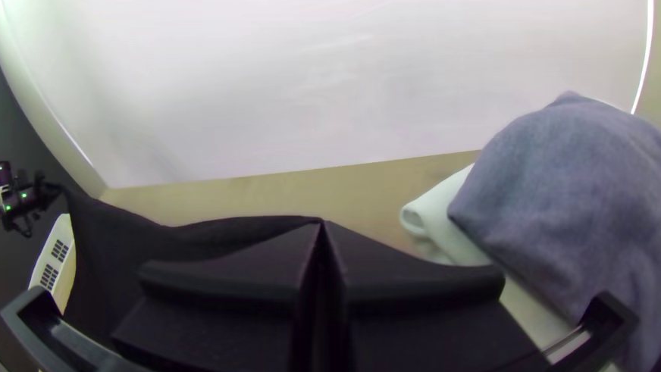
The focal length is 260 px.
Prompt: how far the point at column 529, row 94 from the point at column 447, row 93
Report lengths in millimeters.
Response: 168 millimetres.

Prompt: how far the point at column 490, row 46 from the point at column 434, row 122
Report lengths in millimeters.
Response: 173 millimetres.

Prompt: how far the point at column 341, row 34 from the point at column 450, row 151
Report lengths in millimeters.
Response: 303 millimetres.

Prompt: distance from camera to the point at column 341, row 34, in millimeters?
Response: 340 millimetres.

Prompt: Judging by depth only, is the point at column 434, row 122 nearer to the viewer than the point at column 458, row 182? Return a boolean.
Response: False

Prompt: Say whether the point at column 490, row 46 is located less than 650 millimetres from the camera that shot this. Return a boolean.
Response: True

